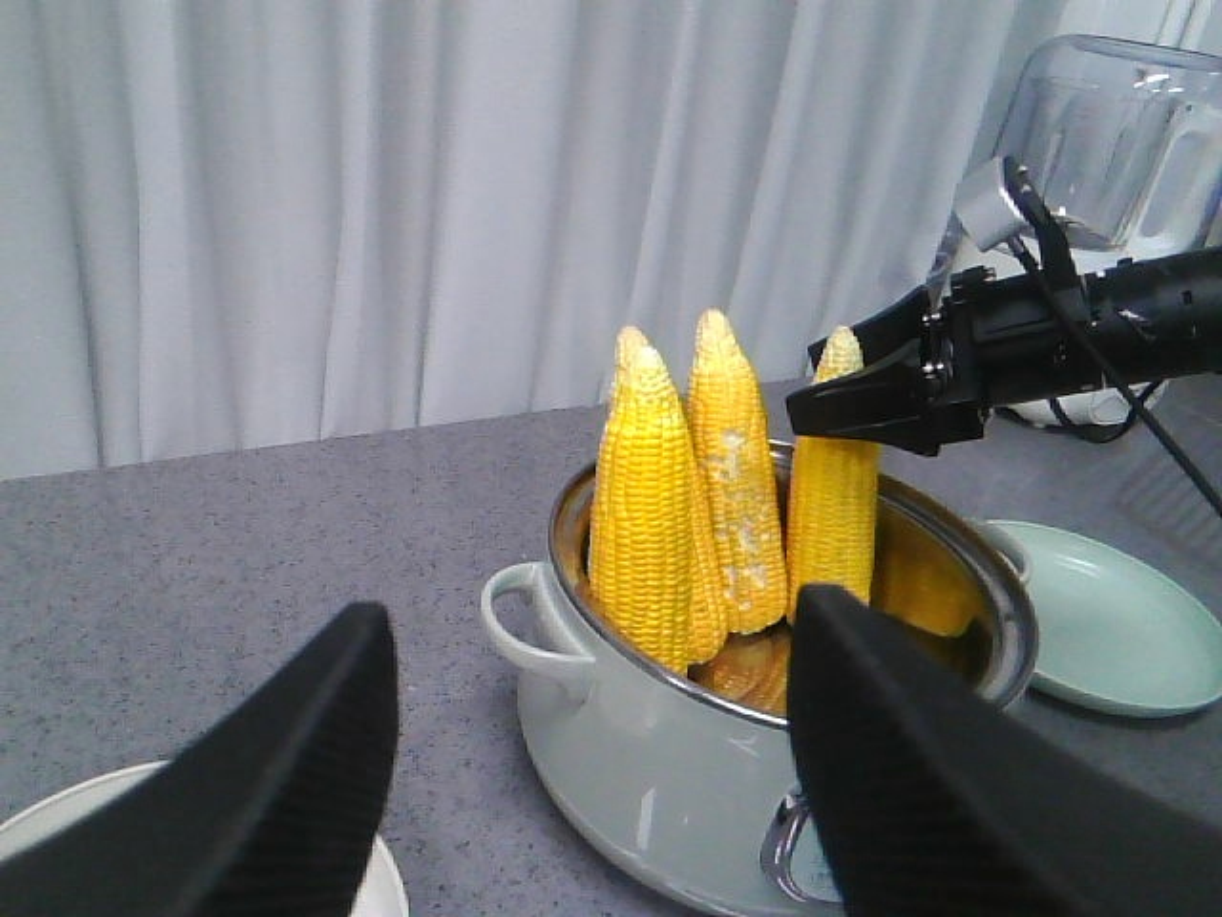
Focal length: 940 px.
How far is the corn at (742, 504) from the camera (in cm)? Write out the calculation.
True size: about 17.9 cm
Endpoints: (708, 312), (765, 626)
Apparent size = sqrt((765 - 708)^2 + (626 - 312)^2) = 319 px
Distance = focal length * true size / apparent size = 940 * 17.9 / 319 = 52.7 cm
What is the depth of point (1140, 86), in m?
0.901
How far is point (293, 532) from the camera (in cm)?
66.8
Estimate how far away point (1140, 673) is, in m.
0.633
